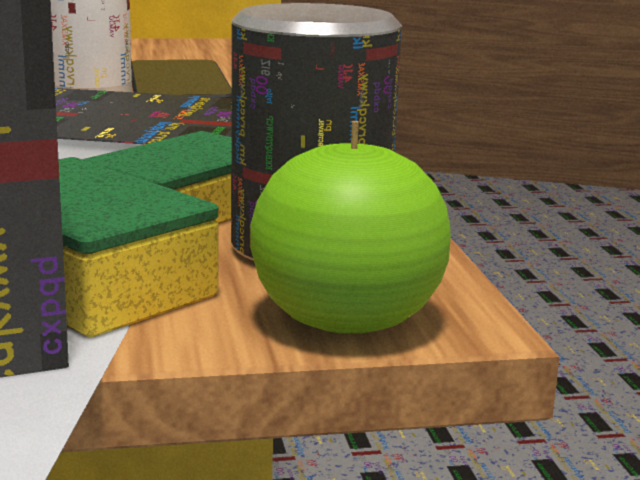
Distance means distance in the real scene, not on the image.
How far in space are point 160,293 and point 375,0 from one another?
10.849 ft

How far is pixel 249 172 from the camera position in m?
0.472

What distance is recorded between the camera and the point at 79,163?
0.493 metres

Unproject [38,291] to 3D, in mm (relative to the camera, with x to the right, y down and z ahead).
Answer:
(-96, 18, 371)

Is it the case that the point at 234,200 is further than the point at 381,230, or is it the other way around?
the point at 234,200

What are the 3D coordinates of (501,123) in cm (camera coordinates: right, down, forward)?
(61.0, -39.2, 365.8)

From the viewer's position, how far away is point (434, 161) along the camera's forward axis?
3.749 meters

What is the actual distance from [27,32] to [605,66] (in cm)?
337.9

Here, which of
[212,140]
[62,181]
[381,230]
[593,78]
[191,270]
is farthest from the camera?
[593,78]

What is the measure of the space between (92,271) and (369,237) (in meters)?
0.103

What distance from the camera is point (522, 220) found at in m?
3.270

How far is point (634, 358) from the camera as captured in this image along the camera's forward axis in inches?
92.93

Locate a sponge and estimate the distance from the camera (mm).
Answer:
[132, 247], 411 mm

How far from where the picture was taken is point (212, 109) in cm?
69.2

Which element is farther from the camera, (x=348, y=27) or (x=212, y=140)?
(x=212, y=140)

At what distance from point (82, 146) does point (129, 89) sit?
200 millimetres

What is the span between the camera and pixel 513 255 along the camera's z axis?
116.91 inches

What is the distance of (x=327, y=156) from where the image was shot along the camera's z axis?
1.315 ft
